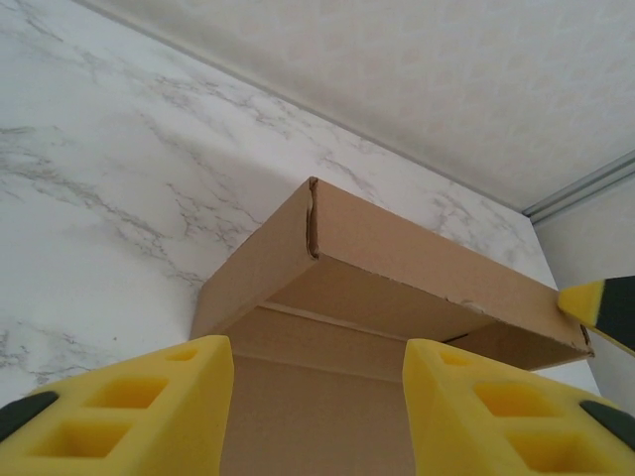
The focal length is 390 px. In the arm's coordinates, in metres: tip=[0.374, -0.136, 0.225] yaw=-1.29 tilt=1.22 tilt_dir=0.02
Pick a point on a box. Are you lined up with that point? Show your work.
Box: pixel (418, 248)
Spot straight below the gripper: (126, 445)
Offset right in the picture ≈ 0.108 m
Offset up in the picture ≈ 0.102 m
Picture right, in the arm's axes = (cos(yaw), sin(yaw)) = (cos(-1.29), sin(-1.29)) = (0.277, -0.961)
Picture up, in the arm's axes = (-sin(yaw), cos(yaw)) = (0.961, 0.277)
Move = offset right × picture right + offset up × picture up = 0.108 × (0.277, -0.961) + 0.102 × (0.961, 0.277) = (0.128, -0.076) m
New position = tip + move = (0.374, -0.136) + (0.128, -0.076) = (0.502, -0.212) m
Length of the move = √(0.128² + (-0.076)²) = 0.149 m
Lined up (within 0.02 m)? 0.149 ≥ 0.02, so no
